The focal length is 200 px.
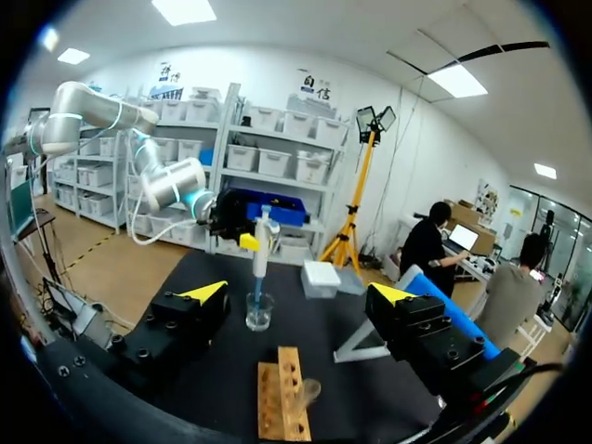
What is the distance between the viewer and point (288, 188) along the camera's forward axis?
7.720 feet

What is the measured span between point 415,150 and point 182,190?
2921mm

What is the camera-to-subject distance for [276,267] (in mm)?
730

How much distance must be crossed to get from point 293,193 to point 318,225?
22.40 inches

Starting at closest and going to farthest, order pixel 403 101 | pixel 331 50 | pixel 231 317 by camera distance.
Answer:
pixel 231 317
pixel 331 50
pixel 403 101

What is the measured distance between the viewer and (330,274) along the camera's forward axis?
0.63 meters

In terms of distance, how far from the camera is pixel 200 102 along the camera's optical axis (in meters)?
1.50

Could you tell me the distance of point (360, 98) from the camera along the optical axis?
2039 millimetres

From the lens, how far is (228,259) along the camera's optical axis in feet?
2.31

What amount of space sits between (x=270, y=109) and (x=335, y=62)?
4.076 ft

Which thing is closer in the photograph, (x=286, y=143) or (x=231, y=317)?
(x=231, y=317)

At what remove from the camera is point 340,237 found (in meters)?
1.84

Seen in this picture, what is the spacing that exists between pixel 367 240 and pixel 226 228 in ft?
8.44

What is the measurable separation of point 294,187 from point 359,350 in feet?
6.92

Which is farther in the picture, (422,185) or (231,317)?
(422,185)

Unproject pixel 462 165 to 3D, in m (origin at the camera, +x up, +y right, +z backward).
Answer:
(0.981, 2.963, -2.451)

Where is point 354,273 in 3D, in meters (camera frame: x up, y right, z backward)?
(-0.198, 0.223, -0.710)

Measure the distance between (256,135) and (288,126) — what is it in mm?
494

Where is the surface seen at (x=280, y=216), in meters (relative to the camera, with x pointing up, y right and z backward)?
(0.048, -0.147, -1.828)

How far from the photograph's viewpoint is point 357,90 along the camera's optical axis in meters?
2.00

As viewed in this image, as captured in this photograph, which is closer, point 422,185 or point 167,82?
point 167,82

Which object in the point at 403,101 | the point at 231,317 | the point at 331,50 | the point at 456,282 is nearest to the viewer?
the point at 231,317

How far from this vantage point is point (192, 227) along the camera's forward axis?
1833 millimetres
